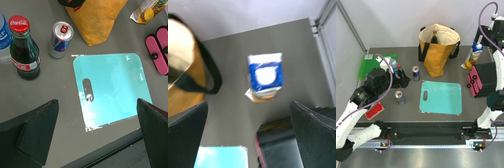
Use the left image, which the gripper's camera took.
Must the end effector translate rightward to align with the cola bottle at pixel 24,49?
nope

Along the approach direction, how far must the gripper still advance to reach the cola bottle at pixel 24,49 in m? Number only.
0.123

